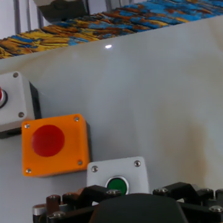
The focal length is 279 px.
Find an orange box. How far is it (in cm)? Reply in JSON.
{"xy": [55, 144], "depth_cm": 34.4}
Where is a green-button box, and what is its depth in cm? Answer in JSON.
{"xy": [117, 179], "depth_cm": 33.1}
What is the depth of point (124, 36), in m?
0.476
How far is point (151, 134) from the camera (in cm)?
43.1
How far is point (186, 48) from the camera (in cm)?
46.6
